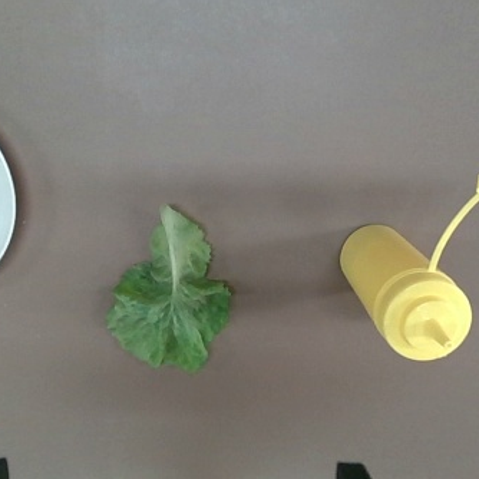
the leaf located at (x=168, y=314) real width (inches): 4.4
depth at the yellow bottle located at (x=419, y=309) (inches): 14.8
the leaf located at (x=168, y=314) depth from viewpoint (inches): 21.7
